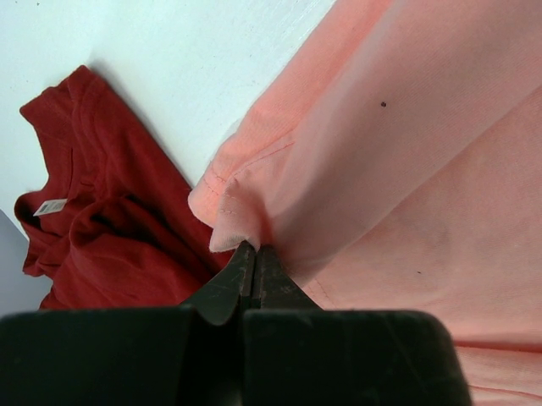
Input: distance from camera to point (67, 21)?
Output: Its depth is about 17.8cm.
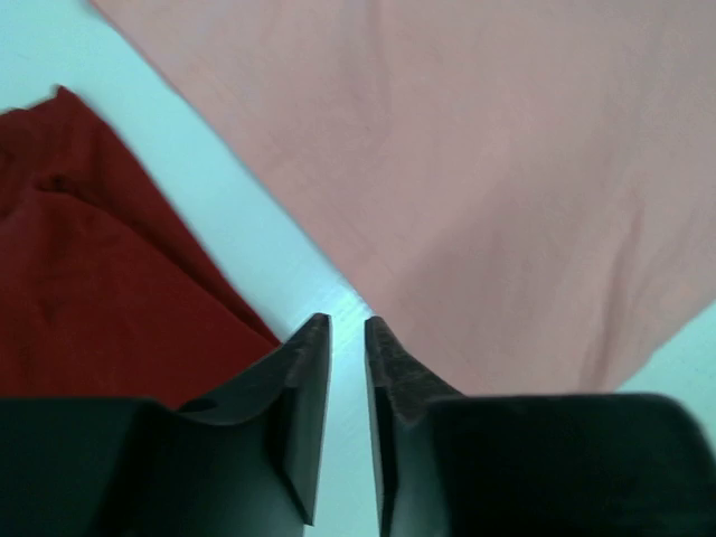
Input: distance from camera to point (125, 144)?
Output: Its depth is about 29.6cm.
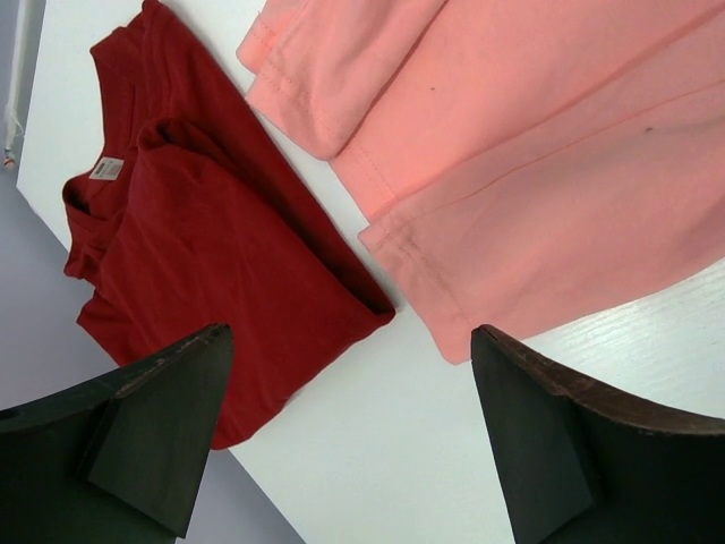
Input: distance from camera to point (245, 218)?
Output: Its depth is about 27.4cm.
